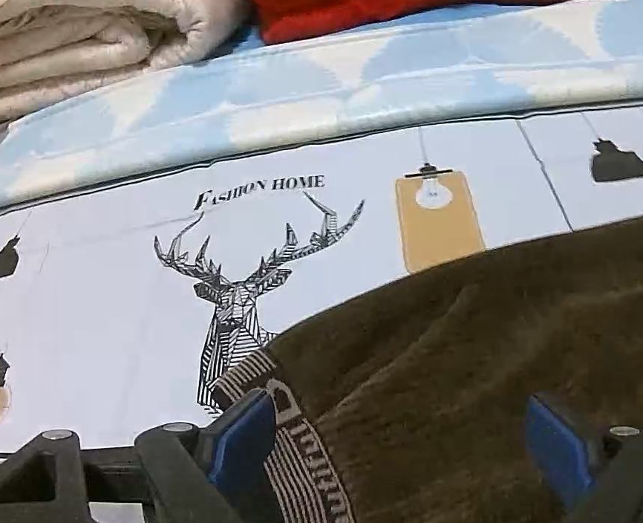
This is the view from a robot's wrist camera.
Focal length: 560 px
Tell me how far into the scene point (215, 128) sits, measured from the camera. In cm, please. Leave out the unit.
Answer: 59.6
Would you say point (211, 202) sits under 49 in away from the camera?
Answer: Yes
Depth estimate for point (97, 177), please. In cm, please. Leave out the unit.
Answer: 59.1
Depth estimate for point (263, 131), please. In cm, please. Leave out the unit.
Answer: 56.6
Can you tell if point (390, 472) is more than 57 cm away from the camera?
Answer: No
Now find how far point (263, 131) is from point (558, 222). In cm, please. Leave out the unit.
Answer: 31.5
